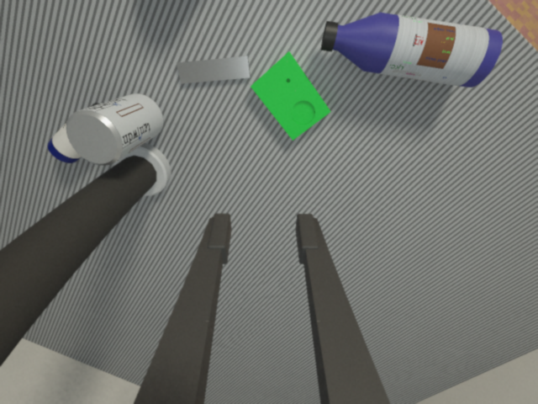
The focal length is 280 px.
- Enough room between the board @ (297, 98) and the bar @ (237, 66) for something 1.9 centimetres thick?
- no
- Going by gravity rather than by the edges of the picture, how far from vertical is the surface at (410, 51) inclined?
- 84°
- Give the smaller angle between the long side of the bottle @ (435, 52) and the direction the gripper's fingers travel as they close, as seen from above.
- 7°
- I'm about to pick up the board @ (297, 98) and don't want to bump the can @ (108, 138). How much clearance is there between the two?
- 14.3 centimetres
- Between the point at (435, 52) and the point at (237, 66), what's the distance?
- 23.5 centimetres
